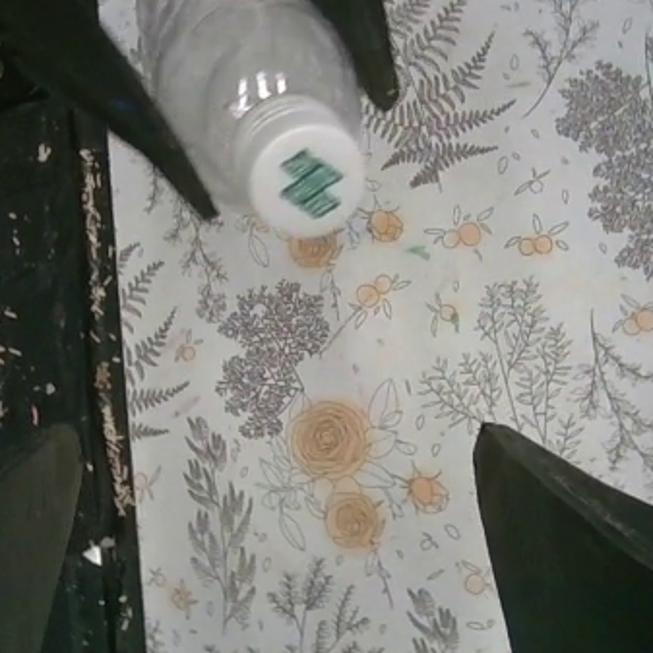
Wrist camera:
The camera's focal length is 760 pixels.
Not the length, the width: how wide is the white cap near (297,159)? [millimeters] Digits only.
27
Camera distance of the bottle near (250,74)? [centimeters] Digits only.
20.0
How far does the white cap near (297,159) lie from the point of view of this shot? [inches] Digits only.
7.0
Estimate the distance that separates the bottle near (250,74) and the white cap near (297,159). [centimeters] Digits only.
3.8
